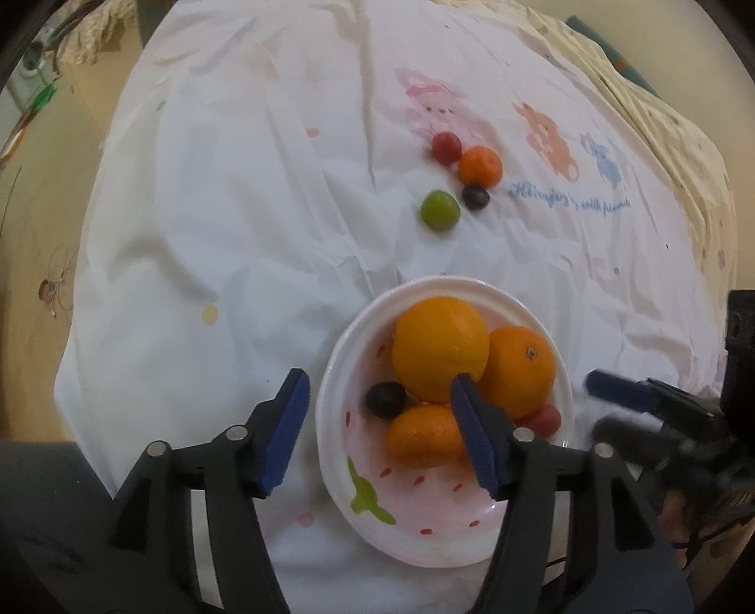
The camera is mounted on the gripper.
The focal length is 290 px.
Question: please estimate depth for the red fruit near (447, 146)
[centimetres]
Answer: 23.9 cm

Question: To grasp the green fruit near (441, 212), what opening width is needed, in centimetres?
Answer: 3.1 cm

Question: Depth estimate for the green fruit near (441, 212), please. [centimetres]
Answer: 21.2 cm

